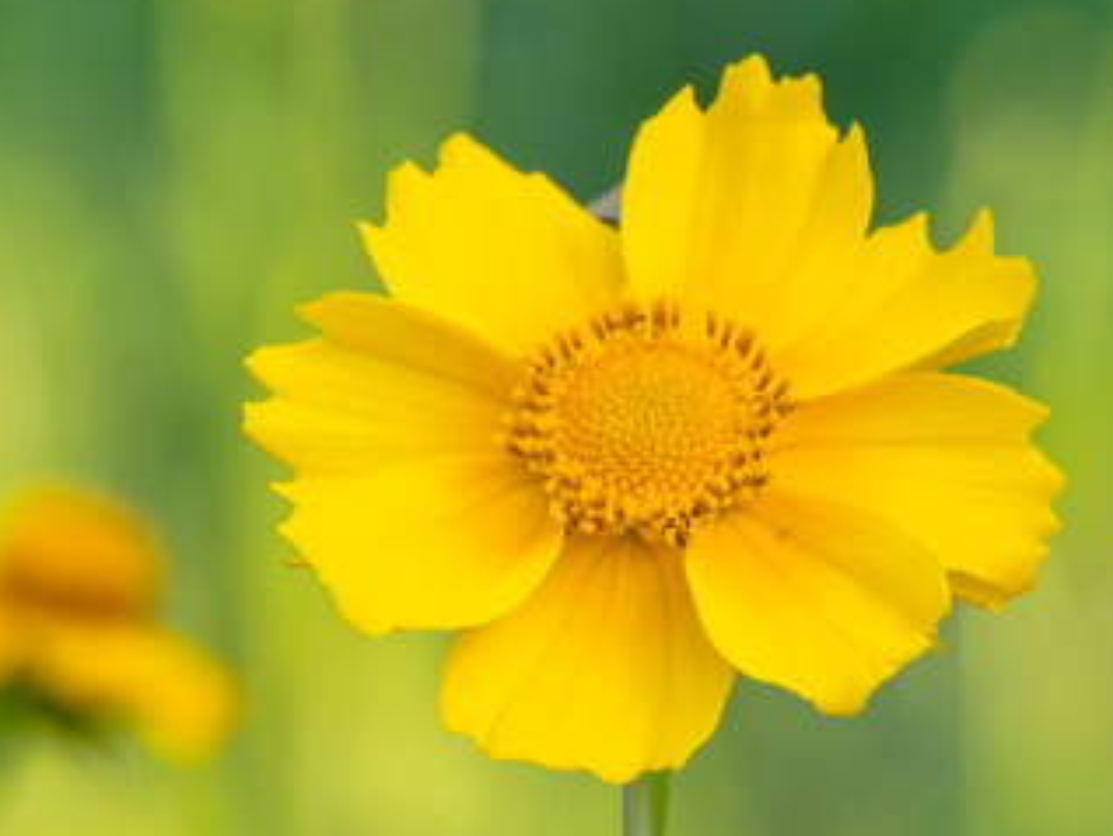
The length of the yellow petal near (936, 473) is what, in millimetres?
18

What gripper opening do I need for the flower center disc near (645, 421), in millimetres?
18

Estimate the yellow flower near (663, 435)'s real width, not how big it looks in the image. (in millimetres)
48

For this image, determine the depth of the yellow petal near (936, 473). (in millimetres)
303

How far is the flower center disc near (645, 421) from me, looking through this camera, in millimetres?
304

